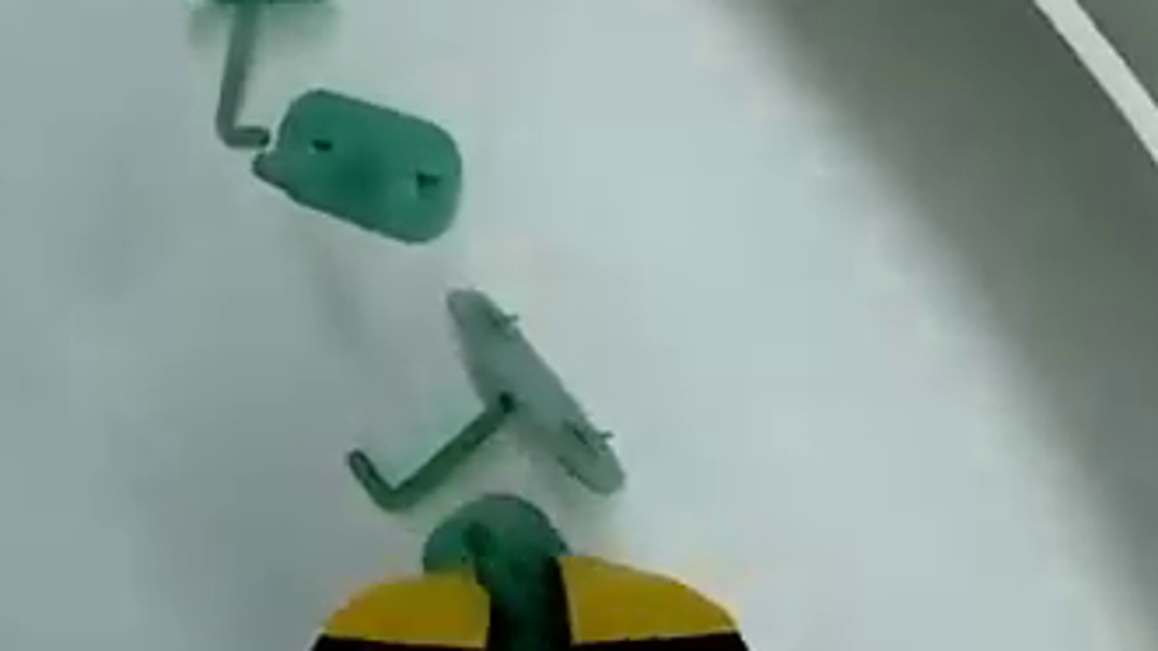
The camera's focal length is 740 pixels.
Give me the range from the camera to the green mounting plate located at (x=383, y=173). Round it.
Approximately 0.15 meters.
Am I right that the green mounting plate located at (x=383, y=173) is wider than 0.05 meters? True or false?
False.
